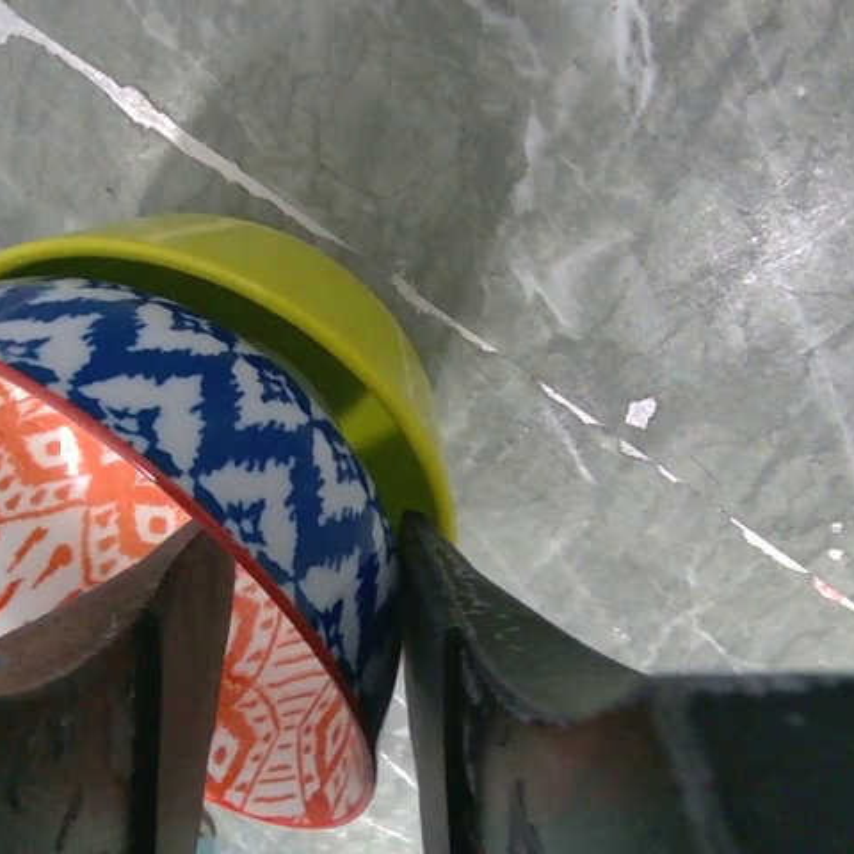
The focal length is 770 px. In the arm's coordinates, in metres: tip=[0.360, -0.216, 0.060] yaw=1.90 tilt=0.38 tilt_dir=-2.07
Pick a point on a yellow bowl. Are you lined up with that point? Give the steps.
Yellow bowl: pixel (214, 262)
Spot straight below the gripper: (374, 393)
Offset right in the picture ~ -0.015 m
Offset up in the picture ~ 0.052 m
Picture right, in the arm's axes = (cos(yaw), sin(yaw)) = (cos(1.90), sin(1.90)) = (-0.323, 0.946)
Picture up, in the arm's axes = (-sin(yaw), cos(yaw)) = (-0.946, -0.323)
Move = offset right * picture right + offset up * picture up = -0.015 * (-0.323, 0.946) + 0.052 * (-0.946, -0.323) = (-0.044, -0.031) m
New position = tip + move = (0.360, -0.216) + (-0.044, -0.031) = (0.316, -0.247) m
Length of the move = sqrt((-0.044)**2 + (-0.031)**2) = 0.054 m
Lined up (within 0.02 m)? 0.054 >= 0.02, so no
